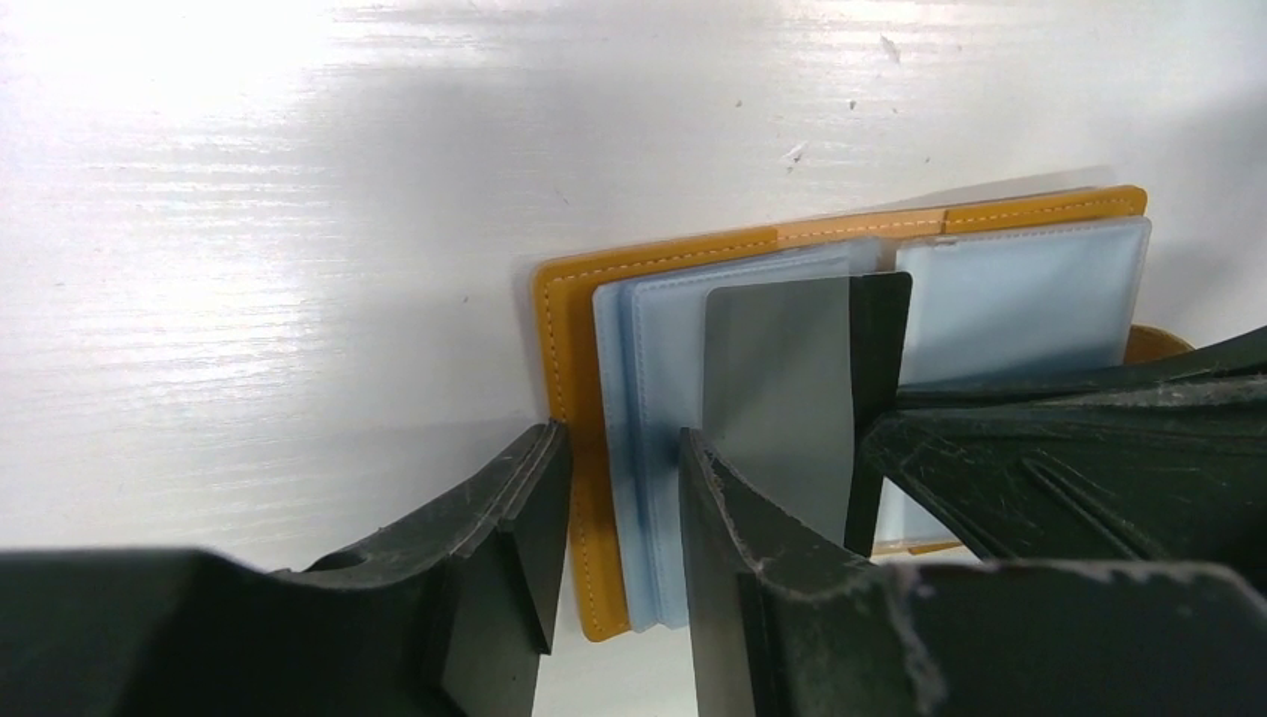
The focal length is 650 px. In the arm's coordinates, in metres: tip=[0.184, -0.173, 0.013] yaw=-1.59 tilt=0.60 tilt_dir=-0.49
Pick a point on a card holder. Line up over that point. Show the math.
Card holder: at (649, 309)
Spot straight below the gripper: (619, 434)
Offset right in the image ≈ 0.006 m
Offset up in the image ≈ 0.029 m
Image right, in the arm's axes = (cos(yaw), sin(yaw)) = (cos(-1.59), sin(-1.59)) = (-0.019, -1.000)
Image up, in the arm's axes = (-sin(yaw), cos(yaw)) = (1.000, -0.019)
Move = offset right × image right + offset up × image up = 0.006 × (-0.019, -1.000) + 0.029 × (1.000, -0.019) = (0.029, -0.007) m
Target = tip + move = (0.184, -0.173) + (0.029, -0.007) = (0.213, -0.180) m
Length of the move = √(0.029² + (-0.007)²) = 0.030 m
Lined up already (within 0.02 m)? 0.030 ≥ 0.02, so no
